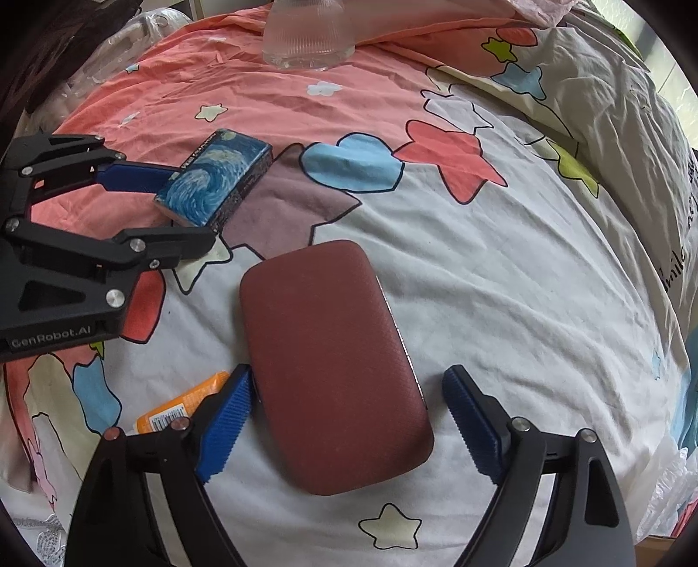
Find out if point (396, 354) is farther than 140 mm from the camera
no

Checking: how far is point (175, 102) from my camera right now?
around 175 mm

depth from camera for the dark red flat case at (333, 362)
around 102 mm

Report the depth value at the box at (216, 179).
around 120 mm

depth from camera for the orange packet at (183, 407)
around 97 mm

